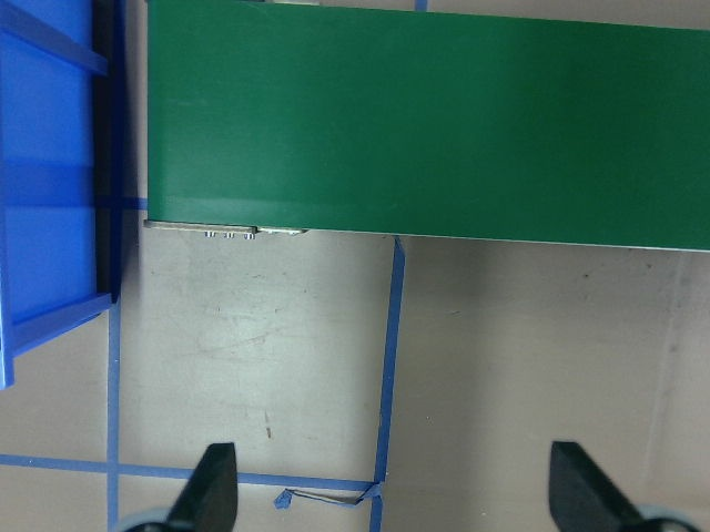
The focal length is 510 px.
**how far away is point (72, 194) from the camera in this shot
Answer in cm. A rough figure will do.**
39 centimeters.

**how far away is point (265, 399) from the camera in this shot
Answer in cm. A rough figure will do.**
45 centimeters.

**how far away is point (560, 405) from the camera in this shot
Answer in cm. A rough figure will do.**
45 centimeters.

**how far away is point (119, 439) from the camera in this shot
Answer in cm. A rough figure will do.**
46 centimeters.

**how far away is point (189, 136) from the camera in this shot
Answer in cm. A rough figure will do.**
35 centimeters.

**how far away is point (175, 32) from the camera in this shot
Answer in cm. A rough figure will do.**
34 centimeters.

